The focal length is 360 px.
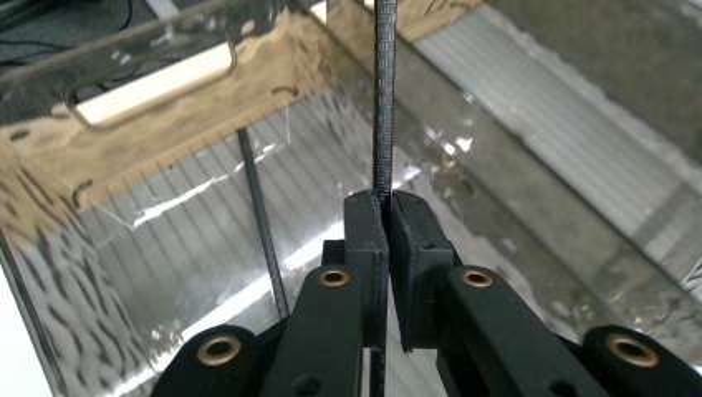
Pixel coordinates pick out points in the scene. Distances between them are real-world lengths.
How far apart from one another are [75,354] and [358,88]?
154mm

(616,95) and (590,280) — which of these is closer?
(590,280)

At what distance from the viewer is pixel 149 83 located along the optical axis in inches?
7.28

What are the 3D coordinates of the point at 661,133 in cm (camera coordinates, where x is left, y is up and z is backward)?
(-21.7, 4.6, -24.9)

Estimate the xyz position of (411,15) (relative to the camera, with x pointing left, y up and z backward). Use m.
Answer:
(-0.047, 0.143, -0.278)

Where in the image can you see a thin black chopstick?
[381,100]

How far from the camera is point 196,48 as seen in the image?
0.19 m

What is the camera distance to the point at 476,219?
15.7 centimetres

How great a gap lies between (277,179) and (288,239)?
3.9 centimetres

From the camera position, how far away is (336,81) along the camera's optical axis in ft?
0.63

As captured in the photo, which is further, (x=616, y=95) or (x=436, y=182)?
(x=616, y=95)

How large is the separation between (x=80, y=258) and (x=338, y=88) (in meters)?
0.15

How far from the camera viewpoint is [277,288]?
0.624ft

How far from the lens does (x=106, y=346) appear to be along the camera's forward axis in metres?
0.14

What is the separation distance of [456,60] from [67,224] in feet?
0.89

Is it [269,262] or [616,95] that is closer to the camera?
[269,262]

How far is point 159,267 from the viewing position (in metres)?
0.19

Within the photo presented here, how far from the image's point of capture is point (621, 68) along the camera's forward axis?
246mm
